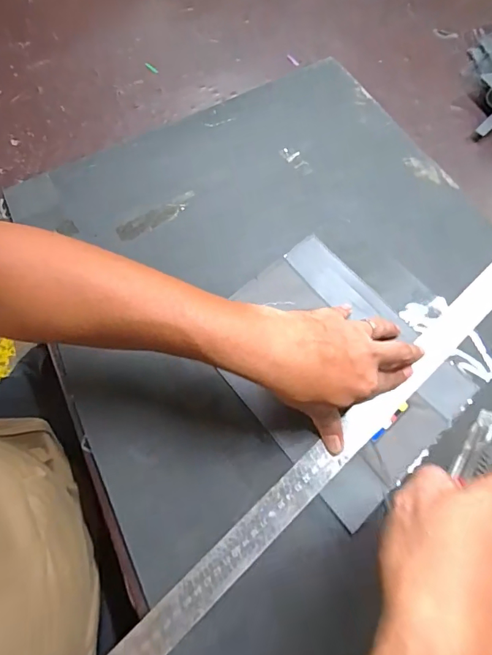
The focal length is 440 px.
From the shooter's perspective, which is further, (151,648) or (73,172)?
(73,172)

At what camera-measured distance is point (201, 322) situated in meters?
0.32

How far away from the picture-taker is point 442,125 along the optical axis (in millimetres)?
531

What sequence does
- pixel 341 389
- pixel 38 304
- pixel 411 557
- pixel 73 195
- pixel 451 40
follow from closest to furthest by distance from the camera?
pixel 411 557, pixel 38 304, pixel 341 389, pixel 73 195, pixel 451 40

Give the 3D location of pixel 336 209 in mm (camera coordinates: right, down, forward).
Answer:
(105, -140, 492)

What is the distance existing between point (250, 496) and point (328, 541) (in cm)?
7.1

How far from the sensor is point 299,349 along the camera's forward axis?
331 millimetres

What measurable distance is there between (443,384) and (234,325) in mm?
227

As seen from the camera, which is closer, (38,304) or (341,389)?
(38,304)

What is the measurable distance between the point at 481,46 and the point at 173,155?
1.550 feet

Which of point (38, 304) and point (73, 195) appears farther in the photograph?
point (73, 195)

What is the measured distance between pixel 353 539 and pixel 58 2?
84.4 cm

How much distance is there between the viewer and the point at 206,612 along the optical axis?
0.39 m

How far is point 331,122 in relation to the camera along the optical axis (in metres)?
0.53

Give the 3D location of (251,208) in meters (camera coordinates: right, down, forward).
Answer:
(0.006, -0.140, 0.487)

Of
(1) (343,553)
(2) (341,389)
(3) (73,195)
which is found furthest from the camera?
(3) (73,195)

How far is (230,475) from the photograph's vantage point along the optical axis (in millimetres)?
414

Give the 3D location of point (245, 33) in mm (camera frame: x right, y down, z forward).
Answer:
(0, -435, 573)

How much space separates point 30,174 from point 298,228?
1.108 ft

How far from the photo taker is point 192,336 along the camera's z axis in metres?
0.32

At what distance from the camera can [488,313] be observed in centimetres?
45.7

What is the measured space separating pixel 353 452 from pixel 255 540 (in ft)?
0.36

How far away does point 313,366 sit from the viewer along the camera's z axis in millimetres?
335
